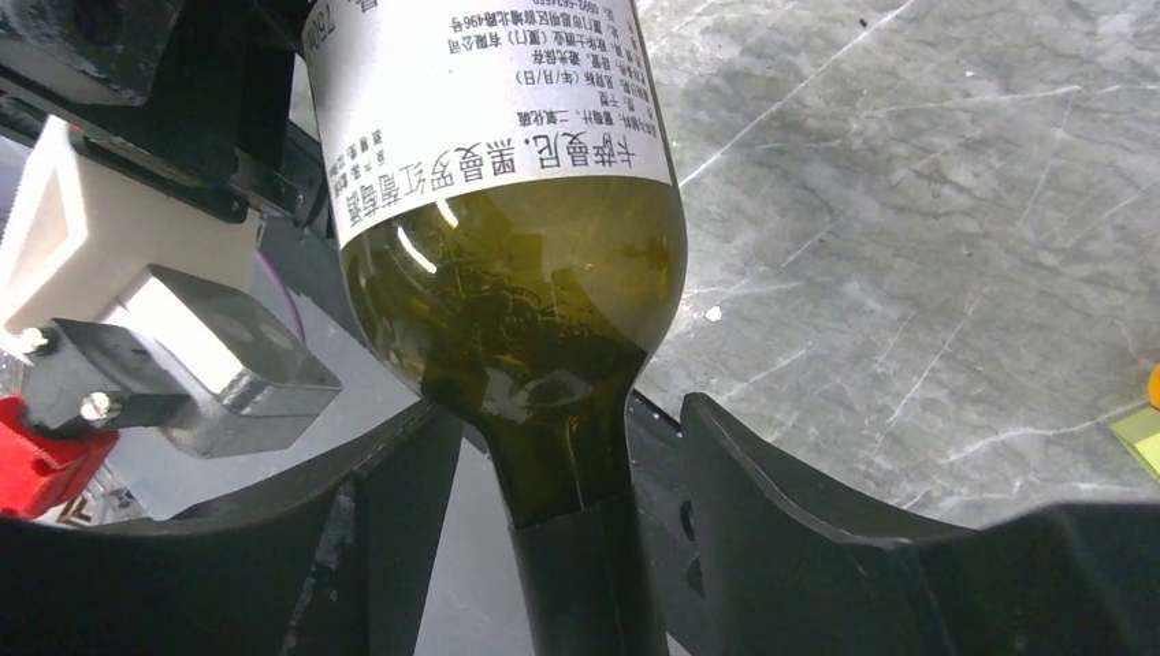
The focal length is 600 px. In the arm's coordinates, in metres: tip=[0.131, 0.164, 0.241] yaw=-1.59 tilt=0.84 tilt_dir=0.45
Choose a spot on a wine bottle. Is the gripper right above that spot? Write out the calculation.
Wine bottle: at (509, 217)
Where the gripper would land: (567, 399)
Offset right in the image: about 0.011 m (measured in the arm's xy plane; from this camera angle, the point appears left of the landing spot)
Offset up in the image: about 0.043 m
Image right, in the arm's axes = (cos(yaw), sin(yaw)) = (cos(-1.59), sin(-1.59)) = (-0.019, -1.000)
Image up, in the arm's axes = (-sin(yaw), cos(yaw)) = (1.000, -0.019)
Move = offset right * image right + offset up * image up = 0.011 * (-0.019, -1.000) + 0.043 * (1.000, -0.019) = (0.043, -0.012) m
New position = tip + move = (0.131, 0.164) + (0.043, -0.012) = (0.174, 0.152) m
Distance to move = sqrt(0.043^2 + (-0.012)^2) = 0.045 m
Lined up (within 0.02 m)? 0.045 >= 0.02, so no
